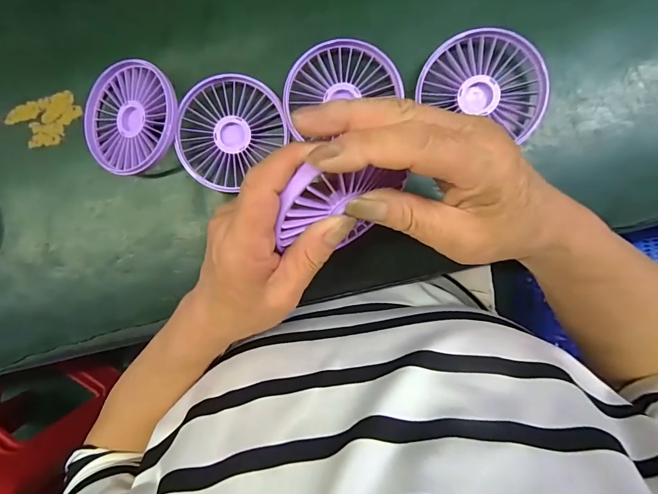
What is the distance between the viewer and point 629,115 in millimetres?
303

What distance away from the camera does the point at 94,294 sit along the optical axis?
0.317m

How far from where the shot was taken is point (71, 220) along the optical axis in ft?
1.027

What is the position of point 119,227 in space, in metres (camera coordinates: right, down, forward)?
(-0.185, -0.017, 0.314)

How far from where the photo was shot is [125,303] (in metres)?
0.319

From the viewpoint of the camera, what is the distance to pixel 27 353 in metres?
0.319

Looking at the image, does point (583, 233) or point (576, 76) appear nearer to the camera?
point (583, 233)

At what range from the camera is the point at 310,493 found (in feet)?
0.554

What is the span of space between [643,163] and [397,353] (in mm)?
236

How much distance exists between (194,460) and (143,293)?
0.172 m

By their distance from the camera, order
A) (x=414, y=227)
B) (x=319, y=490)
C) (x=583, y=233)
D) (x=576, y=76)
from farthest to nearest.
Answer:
(x=576, y=76), (x=583, y=233), (x=414, y=227), (x=319, y=490)

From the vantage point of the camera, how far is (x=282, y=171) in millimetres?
177

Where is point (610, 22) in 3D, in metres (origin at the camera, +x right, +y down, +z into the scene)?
(0.205, -0.166, 0.308)

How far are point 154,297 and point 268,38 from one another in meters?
0.243

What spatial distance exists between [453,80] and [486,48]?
0.098ft

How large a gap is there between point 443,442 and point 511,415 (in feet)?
0.127

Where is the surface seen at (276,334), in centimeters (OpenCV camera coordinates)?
(-3.8, 6.2, 26.5)

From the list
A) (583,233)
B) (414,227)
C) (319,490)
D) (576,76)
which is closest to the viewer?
(319,490)

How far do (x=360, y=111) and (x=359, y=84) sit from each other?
13.5 cm

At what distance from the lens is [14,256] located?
31.5 centimetres

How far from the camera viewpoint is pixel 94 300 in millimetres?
317
